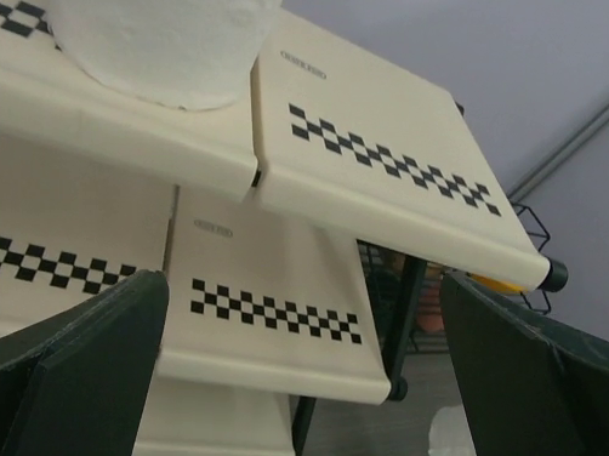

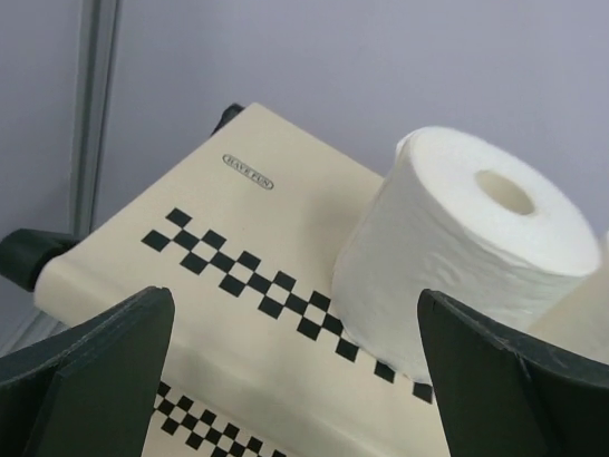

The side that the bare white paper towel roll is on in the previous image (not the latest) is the left.
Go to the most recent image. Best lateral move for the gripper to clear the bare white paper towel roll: left.
